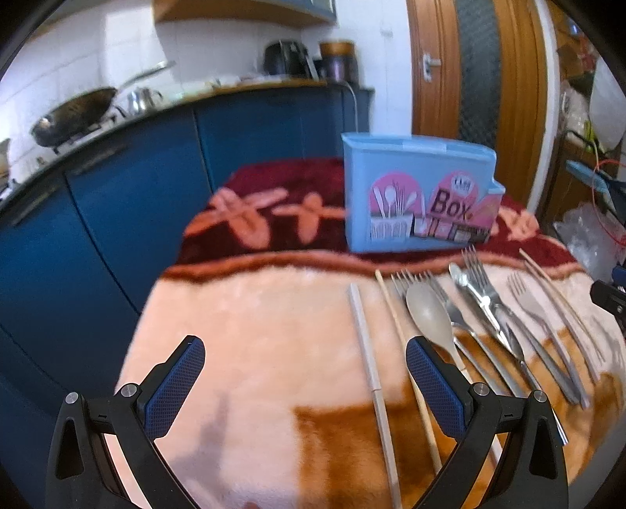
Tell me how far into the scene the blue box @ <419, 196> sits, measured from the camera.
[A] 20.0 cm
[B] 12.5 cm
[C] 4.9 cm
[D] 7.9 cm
[A]
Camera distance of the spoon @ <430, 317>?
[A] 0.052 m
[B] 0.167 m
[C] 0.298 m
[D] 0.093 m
[B]
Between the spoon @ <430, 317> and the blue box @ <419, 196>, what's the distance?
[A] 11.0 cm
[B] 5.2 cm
[A]
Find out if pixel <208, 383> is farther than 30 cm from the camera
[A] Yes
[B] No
[B]
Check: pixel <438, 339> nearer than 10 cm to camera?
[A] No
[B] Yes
[A]
